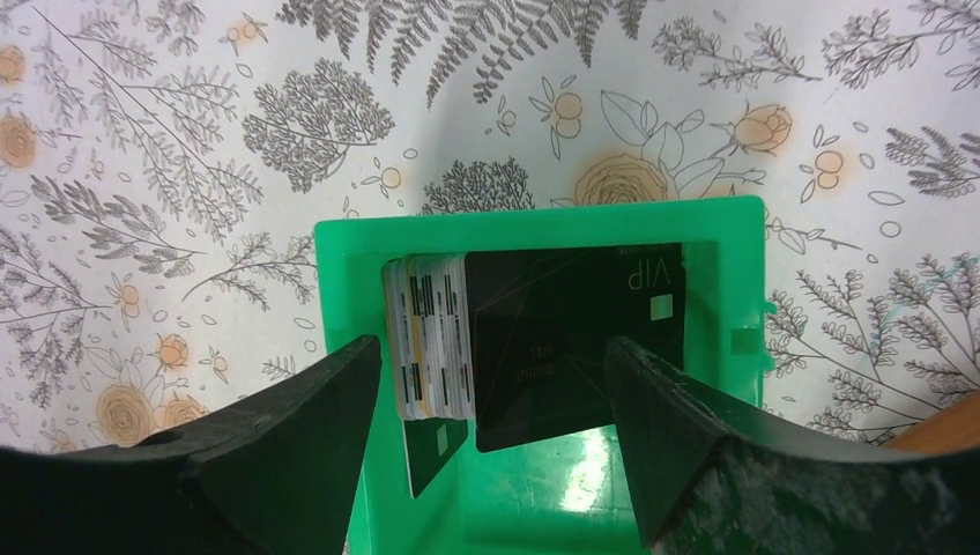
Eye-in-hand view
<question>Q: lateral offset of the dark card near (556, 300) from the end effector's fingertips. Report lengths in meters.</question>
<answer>Right 0.020 meters</answer>
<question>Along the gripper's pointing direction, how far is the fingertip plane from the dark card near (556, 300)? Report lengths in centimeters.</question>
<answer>1.4 centimeters</answer>
